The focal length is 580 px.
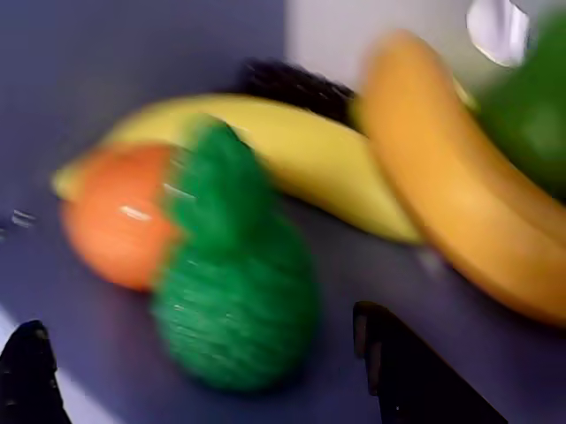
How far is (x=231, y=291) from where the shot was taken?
0.546ft

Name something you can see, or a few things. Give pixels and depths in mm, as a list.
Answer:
- pineapple (234, 283): 167 mm

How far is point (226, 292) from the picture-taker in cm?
16.6
